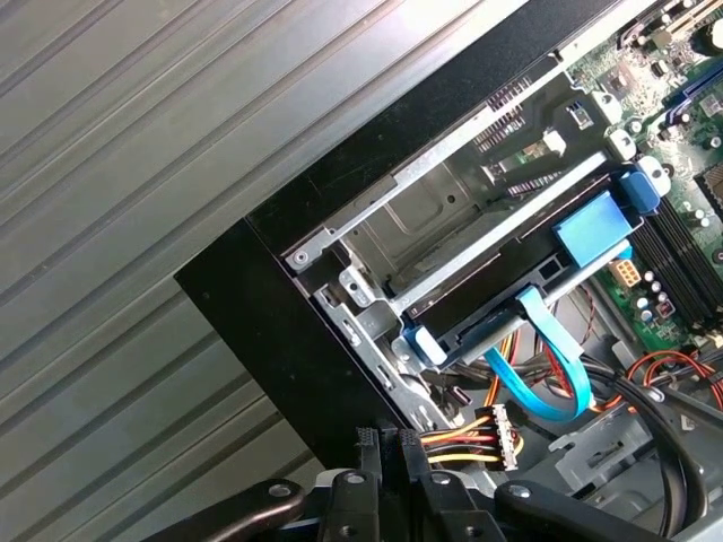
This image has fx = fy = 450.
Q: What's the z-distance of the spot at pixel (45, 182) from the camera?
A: Roughly 33.4cm
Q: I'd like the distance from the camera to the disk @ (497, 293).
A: Roughly 18.6cm
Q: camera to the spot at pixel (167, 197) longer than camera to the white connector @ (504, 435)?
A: Yes
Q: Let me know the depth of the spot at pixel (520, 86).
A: Roughly 16.3cm
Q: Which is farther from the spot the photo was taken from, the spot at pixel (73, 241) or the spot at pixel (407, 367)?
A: The spot at pixel (73, 241)
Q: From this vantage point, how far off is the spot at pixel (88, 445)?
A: Roughly 35.1cm
